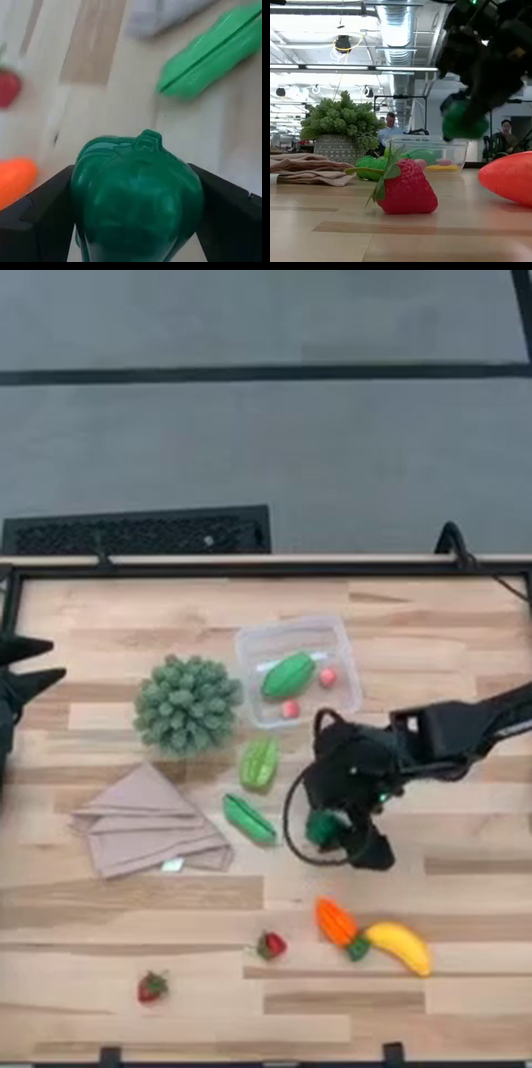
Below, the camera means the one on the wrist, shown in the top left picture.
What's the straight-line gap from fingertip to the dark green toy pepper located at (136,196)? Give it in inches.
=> 1.6
